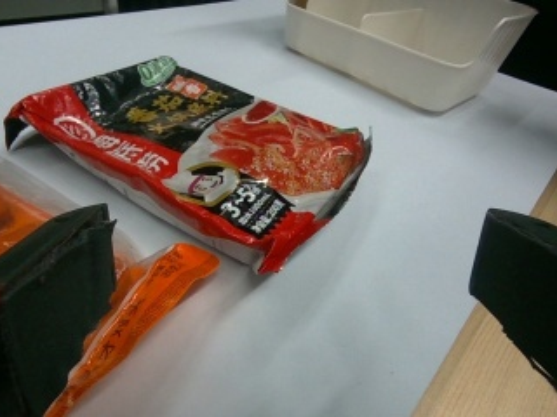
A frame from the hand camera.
How far does the camera sit from the point at (524, 289)?
About 3.1 inches.

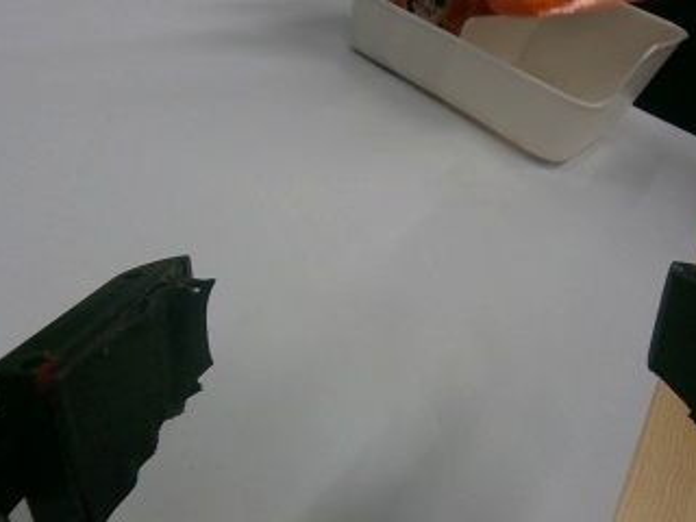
How far does the camera sit from the point at (33, 125)?
About 9.7 inches.

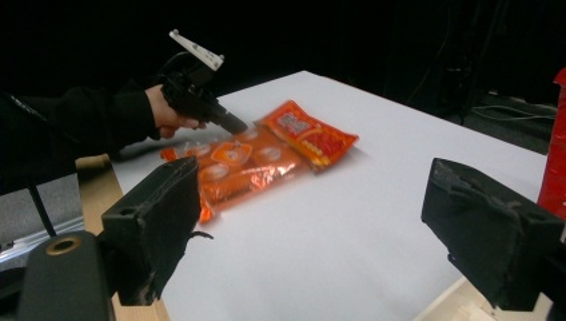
How far does the camera sit from the point at (31, 169)?
About 14.6 inches.

